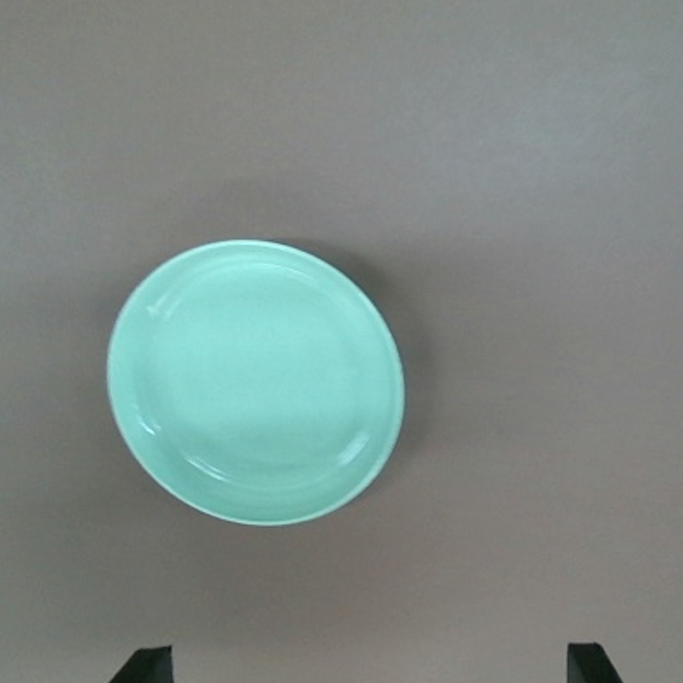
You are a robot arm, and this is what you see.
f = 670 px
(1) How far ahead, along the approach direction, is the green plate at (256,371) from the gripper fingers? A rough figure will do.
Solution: 31 centimetres
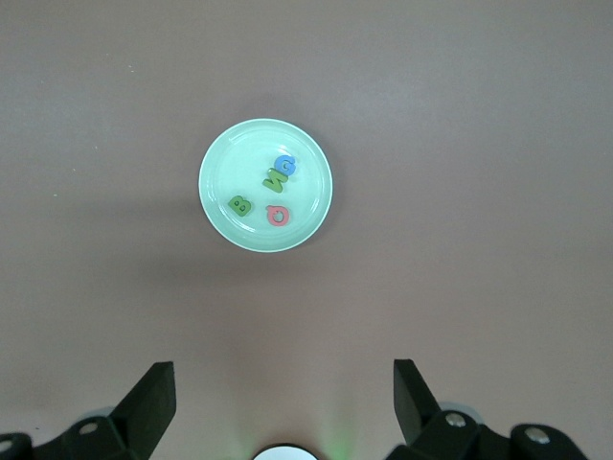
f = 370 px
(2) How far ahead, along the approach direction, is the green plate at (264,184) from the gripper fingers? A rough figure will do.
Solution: 42 centimetres
